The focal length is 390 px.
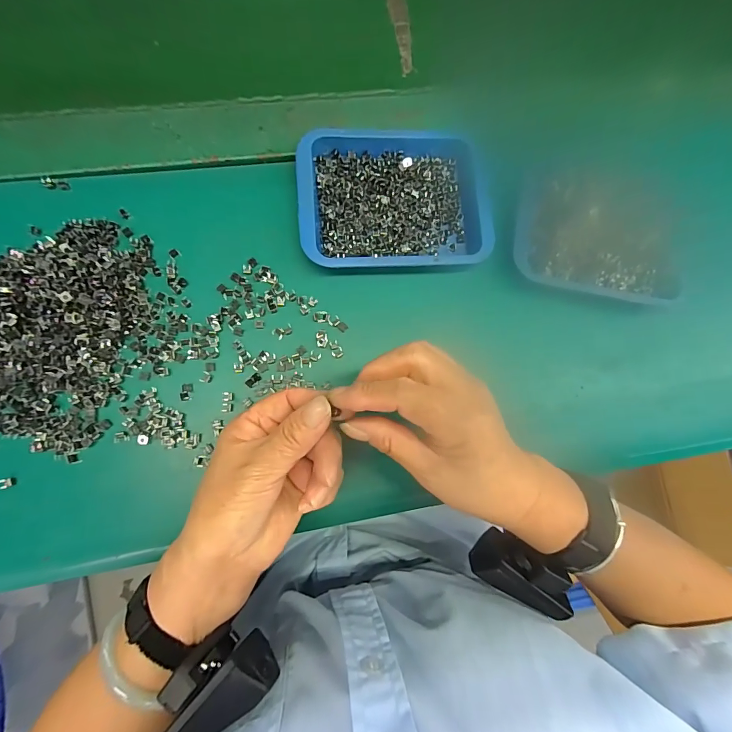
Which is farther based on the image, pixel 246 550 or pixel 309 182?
pixel 309 182

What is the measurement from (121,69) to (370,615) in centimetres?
47.1

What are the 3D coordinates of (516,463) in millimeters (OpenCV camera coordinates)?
(89, 58, 228)

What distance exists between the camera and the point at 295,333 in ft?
1.02

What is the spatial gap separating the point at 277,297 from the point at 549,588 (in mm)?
284

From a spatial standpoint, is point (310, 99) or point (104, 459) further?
point (310, 99)

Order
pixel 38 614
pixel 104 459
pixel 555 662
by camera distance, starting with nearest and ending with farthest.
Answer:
pixel 555 662 → pixel 104 459 → pixel 38 614

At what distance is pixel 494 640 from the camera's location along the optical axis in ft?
0.73

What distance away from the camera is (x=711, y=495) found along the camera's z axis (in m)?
0.81

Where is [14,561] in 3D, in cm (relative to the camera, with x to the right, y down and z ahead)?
(-24.5, 13.6, 26.8)

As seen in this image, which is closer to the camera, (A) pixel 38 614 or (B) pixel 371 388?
(B) pixel 371 388

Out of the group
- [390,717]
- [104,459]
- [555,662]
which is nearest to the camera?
[390,717]

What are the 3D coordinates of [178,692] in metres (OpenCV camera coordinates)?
(-0.100, 0.174, 0.206)

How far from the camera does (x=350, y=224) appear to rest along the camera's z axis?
32.1cm

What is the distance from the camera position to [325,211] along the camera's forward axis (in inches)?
12.58

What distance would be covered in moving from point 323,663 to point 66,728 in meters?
0.15

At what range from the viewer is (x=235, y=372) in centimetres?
29.9

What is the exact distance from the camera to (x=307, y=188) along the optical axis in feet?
1.00

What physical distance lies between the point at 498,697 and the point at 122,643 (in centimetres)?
20.9

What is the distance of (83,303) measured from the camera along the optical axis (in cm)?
28.3

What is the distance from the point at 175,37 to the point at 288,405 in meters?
0.35

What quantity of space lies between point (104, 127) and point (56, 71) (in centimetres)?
6.9

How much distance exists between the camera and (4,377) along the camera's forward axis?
0.28 metres
